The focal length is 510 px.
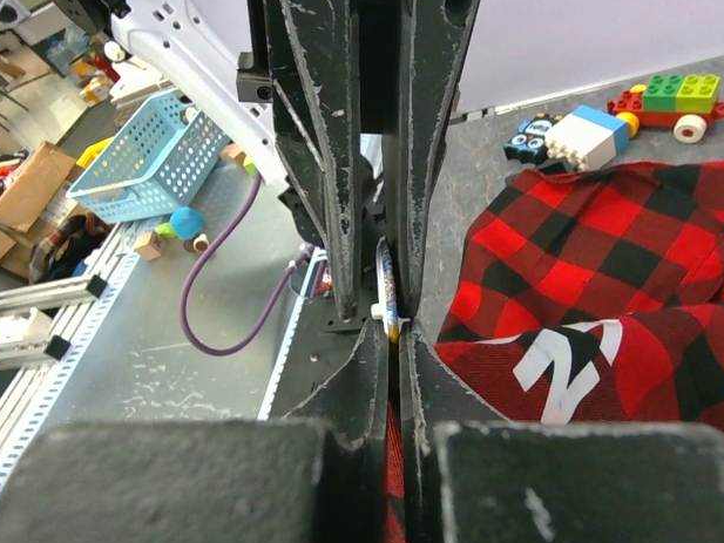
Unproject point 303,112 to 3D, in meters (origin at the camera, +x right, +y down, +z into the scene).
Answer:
(-0.018, -0.051, 0.164)

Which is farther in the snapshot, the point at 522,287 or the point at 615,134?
the point at 615,134

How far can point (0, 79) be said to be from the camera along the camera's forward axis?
496.5 centimetres

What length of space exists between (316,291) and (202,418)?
0.18 m

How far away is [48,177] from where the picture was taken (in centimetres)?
121.2

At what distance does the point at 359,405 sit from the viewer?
8.4 centimetres

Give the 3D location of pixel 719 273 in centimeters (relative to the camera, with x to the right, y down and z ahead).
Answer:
(27.9, 0.2, 37.2)

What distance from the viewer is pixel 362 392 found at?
0.09 m

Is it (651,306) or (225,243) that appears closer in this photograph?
(651,306)

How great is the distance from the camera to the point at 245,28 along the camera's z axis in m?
0.71

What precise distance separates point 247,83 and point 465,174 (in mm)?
468

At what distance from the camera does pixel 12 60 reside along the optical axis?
507.8cm

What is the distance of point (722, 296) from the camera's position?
1.191 feet

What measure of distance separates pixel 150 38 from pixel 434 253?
1.081 feet

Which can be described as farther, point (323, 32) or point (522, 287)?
point (522, 287)

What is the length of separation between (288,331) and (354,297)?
450 mm

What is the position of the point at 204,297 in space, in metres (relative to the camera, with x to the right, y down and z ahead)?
(-0.205, 0.034, 0.684)

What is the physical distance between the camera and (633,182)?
0.44 metres

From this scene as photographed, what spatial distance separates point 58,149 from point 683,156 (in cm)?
132.2

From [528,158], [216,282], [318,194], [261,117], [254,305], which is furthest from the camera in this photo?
[216,282]

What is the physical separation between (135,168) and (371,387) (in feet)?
3.30

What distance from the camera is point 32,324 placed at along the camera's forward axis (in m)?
0.78

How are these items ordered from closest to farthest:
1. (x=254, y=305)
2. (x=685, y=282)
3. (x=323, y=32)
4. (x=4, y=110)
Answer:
(x=323, y=32) < (x=685, y=282) < (x=254, y=305) < (x=4, y=110)
